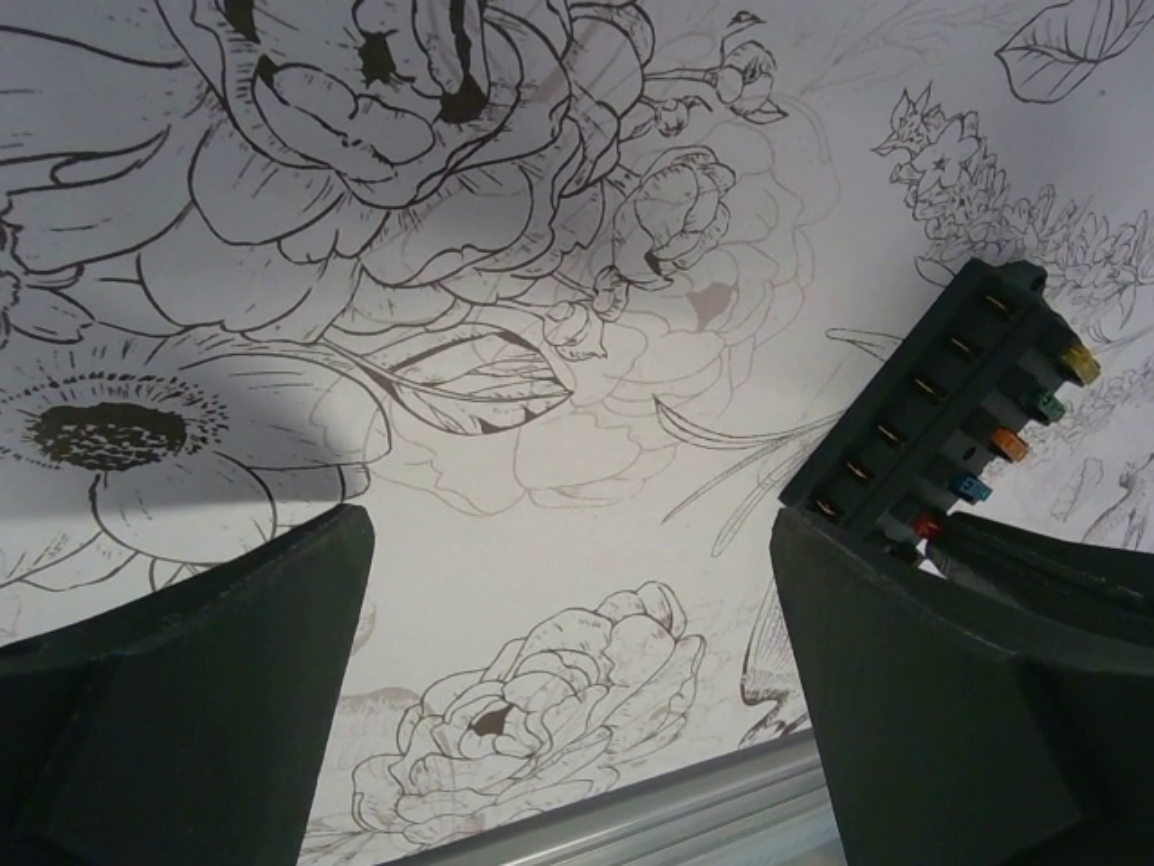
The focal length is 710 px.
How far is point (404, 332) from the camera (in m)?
0.14
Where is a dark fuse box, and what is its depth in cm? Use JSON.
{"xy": [979, 370], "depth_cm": 20.5}
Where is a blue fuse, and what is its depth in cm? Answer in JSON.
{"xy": [967, 486], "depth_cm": 21.1}
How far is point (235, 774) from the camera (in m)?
0.09
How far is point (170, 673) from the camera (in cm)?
7.7
